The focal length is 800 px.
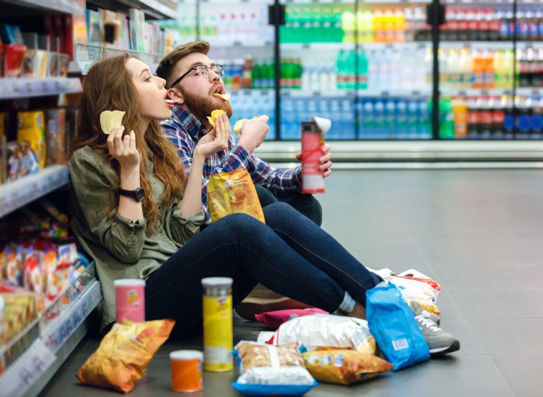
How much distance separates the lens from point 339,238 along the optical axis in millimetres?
4590

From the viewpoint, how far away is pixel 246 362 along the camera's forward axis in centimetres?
219

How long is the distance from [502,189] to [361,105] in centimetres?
262

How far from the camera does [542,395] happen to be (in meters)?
2.22

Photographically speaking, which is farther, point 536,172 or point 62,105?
point 536,172

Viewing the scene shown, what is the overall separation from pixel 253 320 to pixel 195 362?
781 mm

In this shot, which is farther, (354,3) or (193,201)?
(354,3)

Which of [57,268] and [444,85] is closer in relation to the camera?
[57,268]

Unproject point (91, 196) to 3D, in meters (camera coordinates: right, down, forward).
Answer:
(-0.55, -0.01, 2.43)

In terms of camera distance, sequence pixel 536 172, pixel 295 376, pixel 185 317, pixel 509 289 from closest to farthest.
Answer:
pixel 295 376, pixel 185 317, pixel 509 289, pixel 536 172

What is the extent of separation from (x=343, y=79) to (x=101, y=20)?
17.1 ft

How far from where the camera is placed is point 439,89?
8.52 m

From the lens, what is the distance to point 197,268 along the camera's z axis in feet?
7.80

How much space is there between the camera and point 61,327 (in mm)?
2203

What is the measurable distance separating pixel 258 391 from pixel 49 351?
0.55 meters

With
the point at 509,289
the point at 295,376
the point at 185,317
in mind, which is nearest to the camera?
the point at 295,376

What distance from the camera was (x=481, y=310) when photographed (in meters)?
3.11

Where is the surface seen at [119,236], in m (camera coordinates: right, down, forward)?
(-0.45, 0.11, 2.39)

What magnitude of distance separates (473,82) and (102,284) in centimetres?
676

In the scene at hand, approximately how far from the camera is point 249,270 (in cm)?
241

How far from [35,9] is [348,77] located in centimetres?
656

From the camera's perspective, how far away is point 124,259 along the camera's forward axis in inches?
97.1

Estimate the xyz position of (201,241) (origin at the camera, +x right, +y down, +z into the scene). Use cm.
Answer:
(-21, 13, 238)
